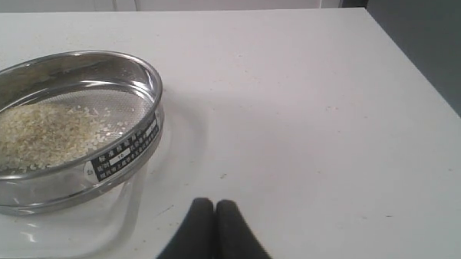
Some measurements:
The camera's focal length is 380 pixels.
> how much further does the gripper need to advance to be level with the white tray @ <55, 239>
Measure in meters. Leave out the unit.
0.15
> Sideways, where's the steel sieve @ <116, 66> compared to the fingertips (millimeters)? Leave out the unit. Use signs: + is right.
-108
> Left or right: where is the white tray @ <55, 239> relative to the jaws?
left
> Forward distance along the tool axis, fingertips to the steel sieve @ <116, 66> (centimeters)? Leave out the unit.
34
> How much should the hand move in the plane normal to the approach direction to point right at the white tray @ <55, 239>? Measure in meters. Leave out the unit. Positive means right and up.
-0.12, -0.12
